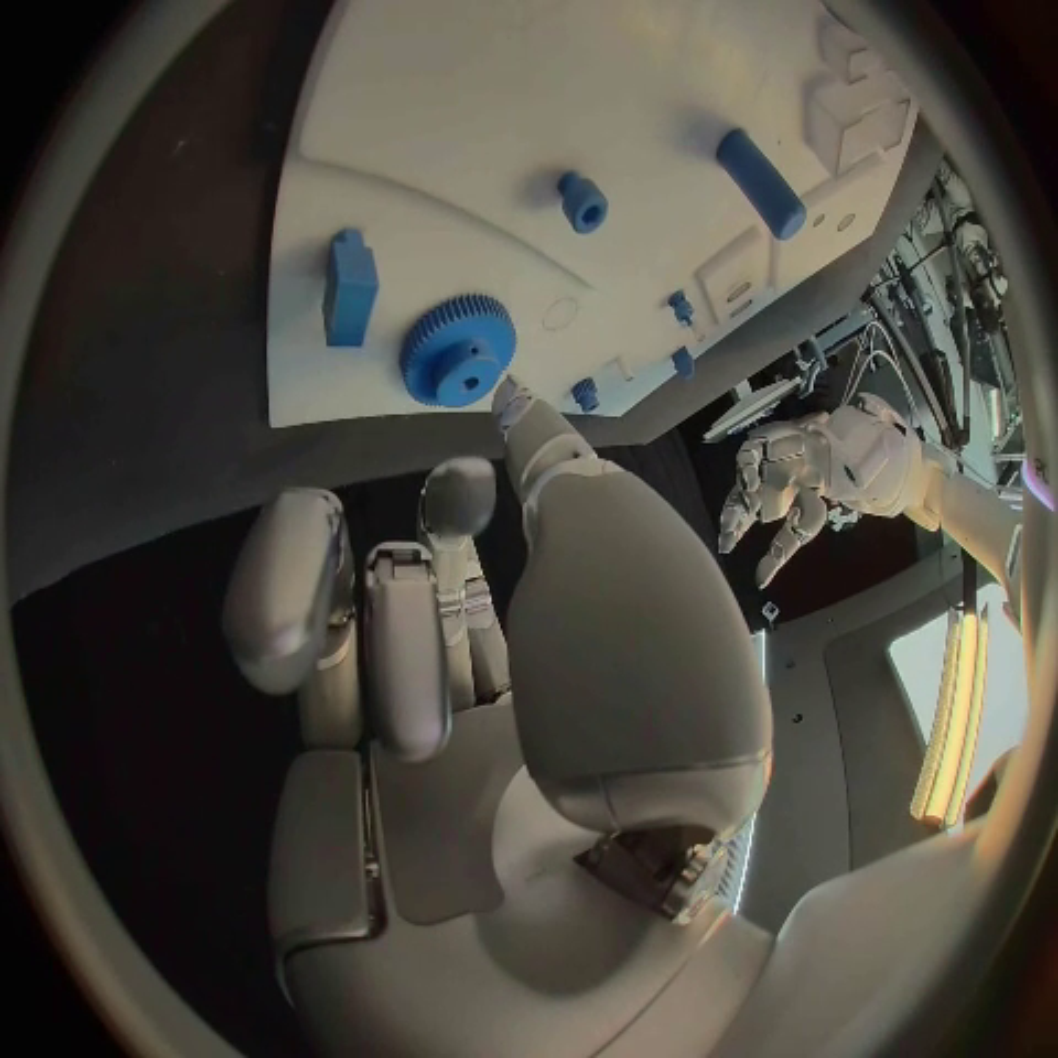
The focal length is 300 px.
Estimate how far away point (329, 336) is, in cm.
7.0
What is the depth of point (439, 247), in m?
0.088
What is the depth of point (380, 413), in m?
0.156
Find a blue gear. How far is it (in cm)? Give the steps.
Location: (461, 347)
Edges: (435, 307), (480, 395)
Apparent size = √((480 - 435)² + (395 - 307)²) = 99 px
True size ≈ 4.2 cm
Depth = focal length × true size / apparent size = 300 × 4.2 / 99 = 12.7 cm
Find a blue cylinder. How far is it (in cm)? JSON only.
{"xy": [585, 208], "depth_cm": 6.9}
